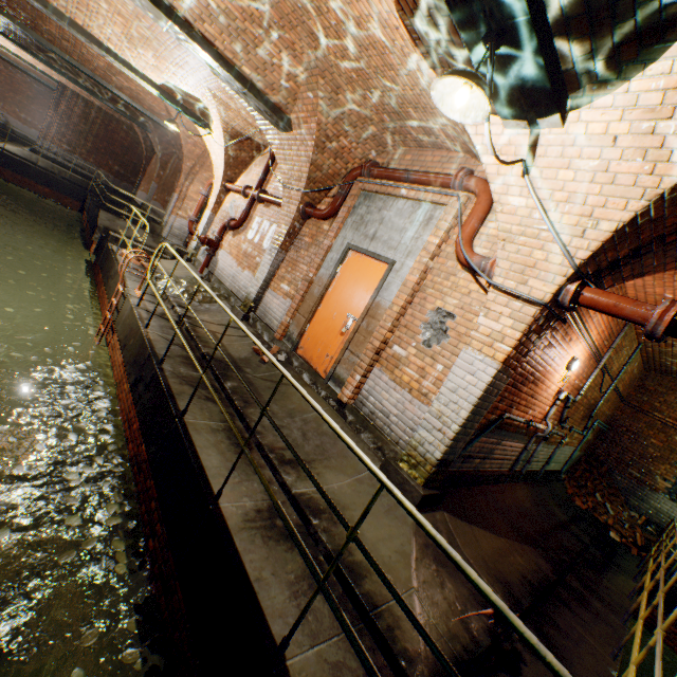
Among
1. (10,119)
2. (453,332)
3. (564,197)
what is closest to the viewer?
(564,197)

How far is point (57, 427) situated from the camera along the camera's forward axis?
7332 mm

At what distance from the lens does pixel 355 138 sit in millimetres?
5969

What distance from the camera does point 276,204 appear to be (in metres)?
8.24

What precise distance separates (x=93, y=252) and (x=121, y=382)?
381 inches

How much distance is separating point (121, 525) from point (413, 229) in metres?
5.57

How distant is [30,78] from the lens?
23.7m

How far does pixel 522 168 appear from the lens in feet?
11.2

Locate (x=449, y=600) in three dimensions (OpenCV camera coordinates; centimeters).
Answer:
(101, 240, 311)

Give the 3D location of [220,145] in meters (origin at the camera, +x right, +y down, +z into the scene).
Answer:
(-3.47, -5.67, 9.95)

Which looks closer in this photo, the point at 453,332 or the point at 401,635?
the point at 401,635

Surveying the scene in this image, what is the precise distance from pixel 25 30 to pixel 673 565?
2271 cm

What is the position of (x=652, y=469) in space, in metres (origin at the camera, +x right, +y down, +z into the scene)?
(9.14, 3.81, 9.86)

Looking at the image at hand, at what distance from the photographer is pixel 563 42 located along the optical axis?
8.03 ft

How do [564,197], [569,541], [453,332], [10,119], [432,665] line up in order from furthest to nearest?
[10,119], [569,541], [453,332], [564,197], [432,665]

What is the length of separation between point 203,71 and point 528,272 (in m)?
8.01

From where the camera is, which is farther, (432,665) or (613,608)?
(613,608)

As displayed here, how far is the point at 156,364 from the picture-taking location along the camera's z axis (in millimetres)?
4660

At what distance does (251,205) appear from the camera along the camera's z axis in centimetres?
927

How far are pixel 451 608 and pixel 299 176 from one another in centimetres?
716

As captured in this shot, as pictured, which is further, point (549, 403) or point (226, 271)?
point (226, 271)

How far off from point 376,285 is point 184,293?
504 centimetres

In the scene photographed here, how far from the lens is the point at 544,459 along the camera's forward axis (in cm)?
785
